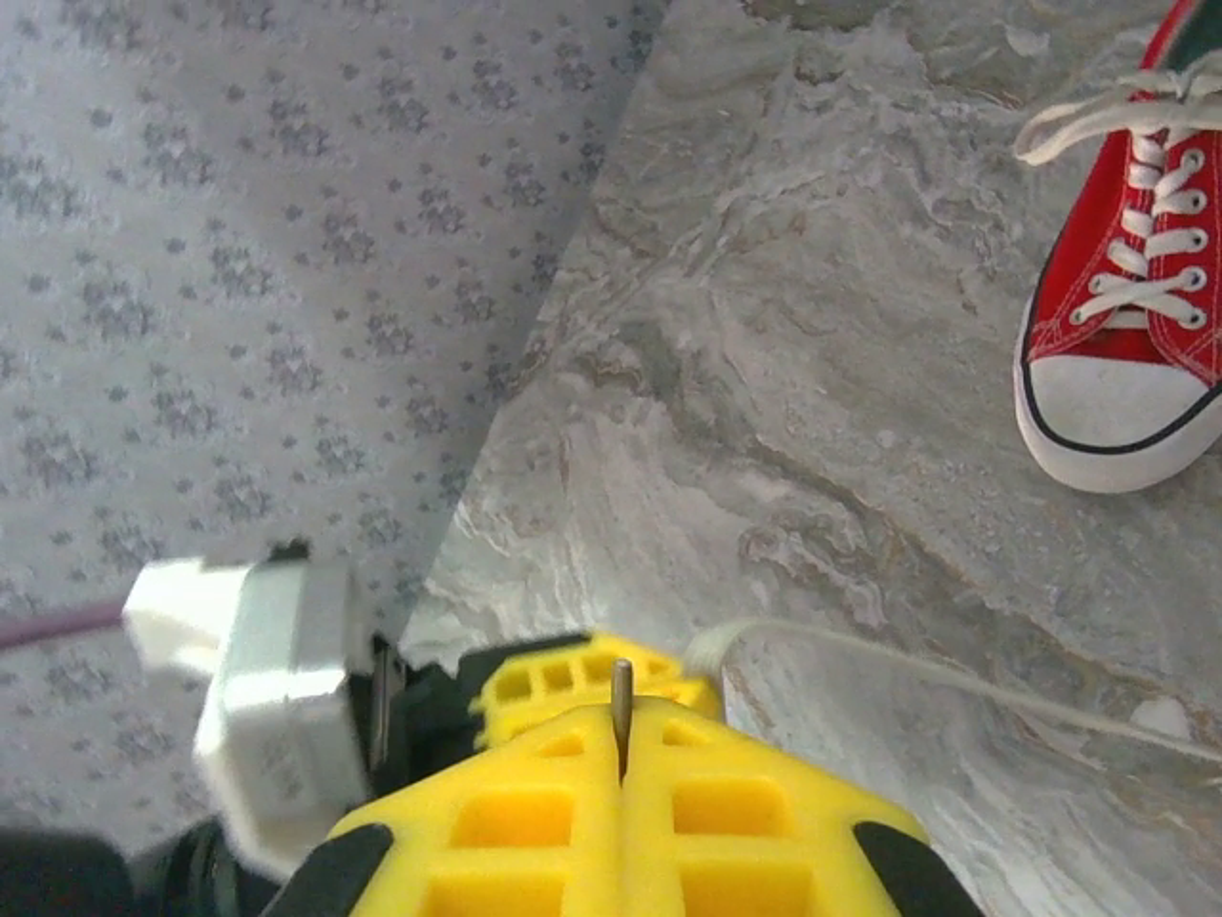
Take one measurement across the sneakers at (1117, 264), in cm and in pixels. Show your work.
Actual size ~ 16.8 cm
Edges: (1117, 81), (1117, 491)
Apparent size = 491 - 81 = 410 px
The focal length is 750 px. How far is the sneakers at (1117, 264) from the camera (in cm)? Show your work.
Depth = focal length * actual size / apparent size = 750 * 16.8 / 410 = 30.7 cm
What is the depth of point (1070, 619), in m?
0.334
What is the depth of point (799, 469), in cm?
45.0
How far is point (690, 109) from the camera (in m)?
0.599
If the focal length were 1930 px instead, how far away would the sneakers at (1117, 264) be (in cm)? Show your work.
Depth = focal length * actual size / apparent size = 1930 * 16.8 / 410 = 79.1 cm
